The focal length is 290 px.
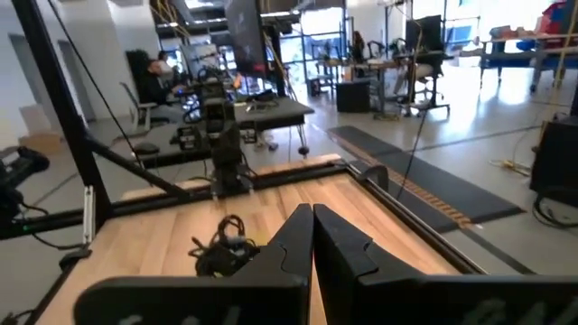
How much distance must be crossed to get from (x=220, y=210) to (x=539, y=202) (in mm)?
2476

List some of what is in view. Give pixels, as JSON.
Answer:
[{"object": "cords", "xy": [221, 246]}]

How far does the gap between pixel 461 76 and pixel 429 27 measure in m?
1.736

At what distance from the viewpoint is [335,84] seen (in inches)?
225.61

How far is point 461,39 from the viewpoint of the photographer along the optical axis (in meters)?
5.677

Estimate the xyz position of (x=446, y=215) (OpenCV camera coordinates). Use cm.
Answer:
(121.7, 39.1, 221.1)

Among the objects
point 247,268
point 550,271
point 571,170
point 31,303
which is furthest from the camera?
point 571,170

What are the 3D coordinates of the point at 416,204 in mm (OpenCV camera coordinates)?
(1069, 333, 2389)

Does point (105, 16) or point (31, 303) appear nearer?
point (31, 303)

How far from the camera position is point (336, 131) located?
4589 mm

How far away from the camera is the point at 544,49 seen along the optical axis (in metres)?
5.347

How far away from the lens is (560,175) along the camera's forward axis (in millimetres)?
2169

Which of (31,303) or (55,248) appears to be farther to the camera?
(55,248)

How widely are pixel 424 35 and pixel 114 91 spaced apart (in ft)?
17.373

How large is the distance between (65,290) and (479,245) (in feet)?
6.968

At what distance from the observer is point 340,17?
18.760 feet

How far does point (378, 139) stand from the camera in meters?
4.043

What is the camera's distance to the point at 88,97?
16.696ft
